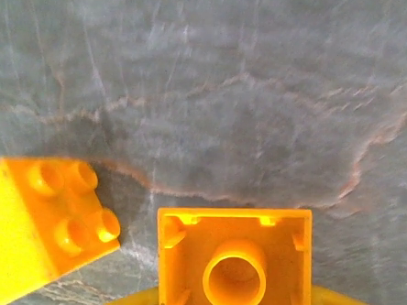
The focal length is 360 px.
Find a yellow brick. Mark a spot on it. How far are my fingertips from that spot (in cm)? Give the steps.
Where the fingertips would meet: pixel (240, 304), depth ≈ 9.3 cm
Yellow brick: pixel (235, 293), depth ≈ 8.2 cm
Forward = object depth - fingertip depth = 8.2 - 9.3 = -1.1 cm
Right of the fingertips ≈ -0.1 cm
Down from the fingertips ≈ -0.7 cm
Total distance = sqrt(forward^2 + right^2 + down^2) = sqrt((-1.1)^2 + (-0.1)^2 + (-0.7)^2) = 1.3 cm
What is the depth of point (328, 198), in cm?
10.4
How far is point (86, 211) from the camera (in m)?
0.103
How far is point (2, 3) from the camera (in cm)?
11.9
